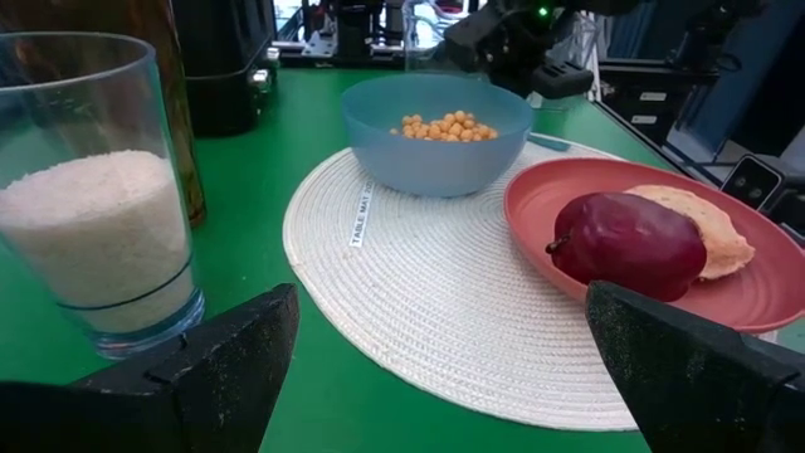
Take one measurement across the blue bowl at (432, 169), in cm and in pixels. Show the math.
Real size ≈ 14.2 cm
Opposite edges: (348, 131), (524, 139)
Apparent size = √((524 - 348)² + (139 - 131)²) = 176 px
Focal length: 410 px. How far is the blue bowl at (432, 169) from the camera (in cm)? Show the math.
Depth = focal length × real size / apparent size = 410 × 14.2 / 176 = 33.1 cm
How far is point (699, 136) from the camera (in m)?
2.478
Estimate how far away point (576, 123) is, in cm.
54.0
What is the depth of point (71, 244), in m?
0.164
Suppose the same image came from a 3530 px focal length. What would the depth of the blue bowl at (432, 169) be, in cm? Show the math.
Depth = focal length × real size / apparent size = 3530 × 14.2 / 176 = 284.8 cm
